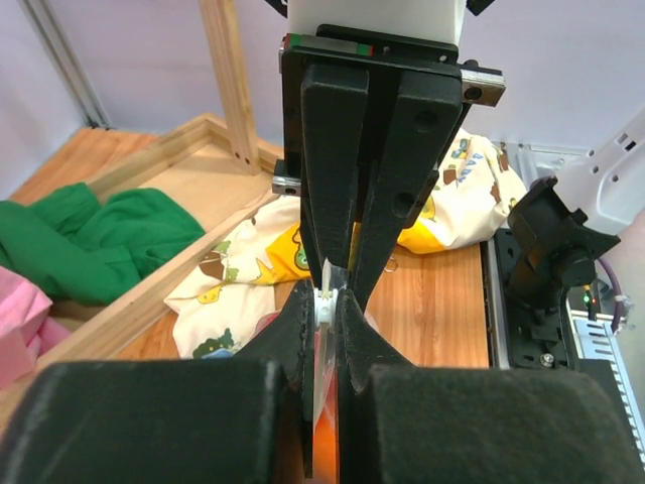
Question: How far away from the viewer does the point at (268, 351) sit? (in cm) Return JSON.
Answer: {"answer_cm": 8.4}

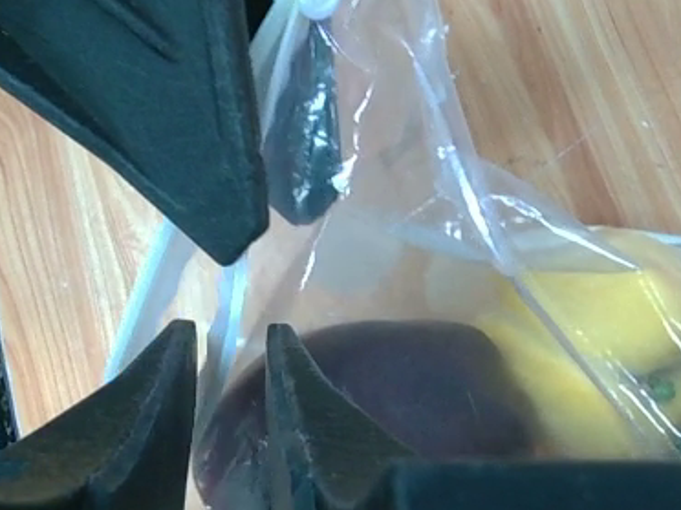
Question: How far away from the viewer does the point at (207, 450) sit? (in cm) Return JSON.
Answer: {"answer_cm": 13.4}

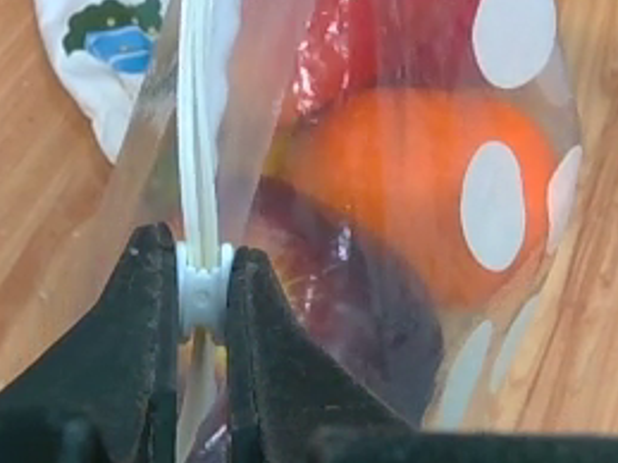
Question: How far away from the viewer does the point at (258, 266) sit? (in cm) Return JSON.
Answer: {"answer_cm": 13.0}

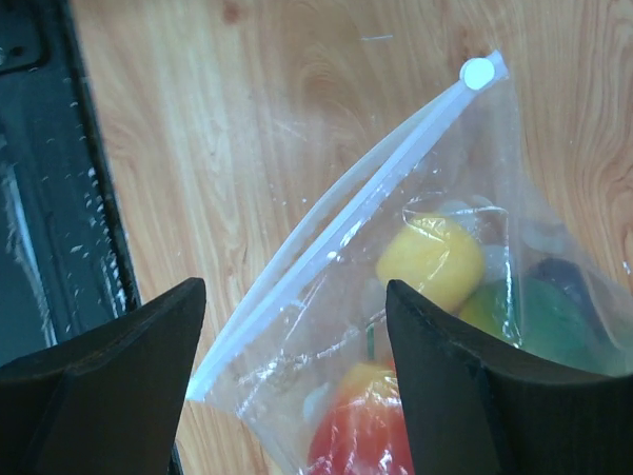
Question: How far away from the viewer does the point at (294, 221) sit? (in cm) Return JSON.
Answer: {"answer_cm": 30.0}

